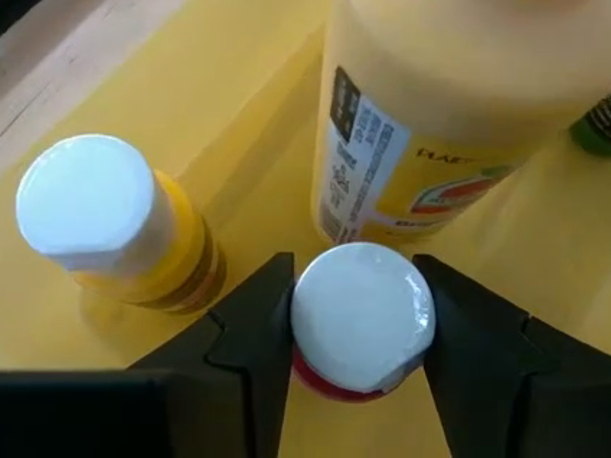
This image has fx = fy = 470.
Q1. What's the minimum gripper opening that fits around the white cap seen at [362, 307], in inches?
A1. 1.0in

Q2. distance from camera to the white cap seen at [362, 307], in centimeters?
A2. 8.4cm

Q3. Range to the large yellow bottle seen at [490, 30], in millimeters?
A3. 56mm

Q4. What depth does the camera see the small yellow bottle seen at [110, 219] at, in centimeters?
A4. 8.7cm

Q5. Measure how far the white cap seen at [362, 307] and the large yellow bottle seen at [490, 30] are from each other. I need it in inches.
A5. 2.0in

